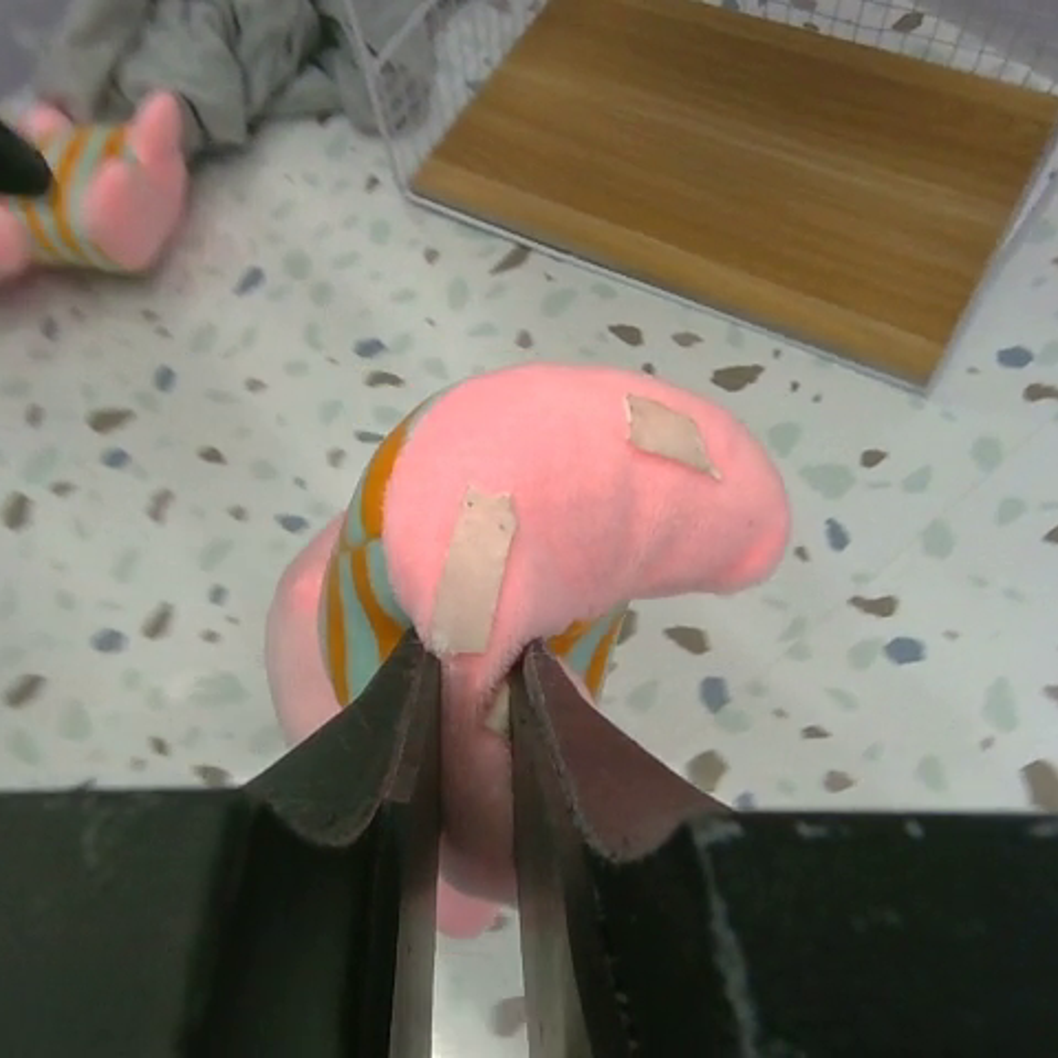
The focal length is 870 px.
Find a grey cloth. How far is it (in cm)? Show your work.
Pixel: (243, 65)
Endpoints: (34, 80), (430, 80)
Apparent size = 430 - 34 = 396 px
Actual size ≈ 22.6 cm
Distance from the camera = focal length * actual size / apparent size = 870 * 22.6 / 396 = 49.7 cm
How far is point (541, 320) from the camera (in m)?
0.447
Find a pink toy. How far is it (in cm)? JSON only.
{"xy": [111, 210], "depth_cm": 44.0}
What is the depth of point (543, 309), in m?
0.450
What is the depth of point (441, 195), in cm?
47.5
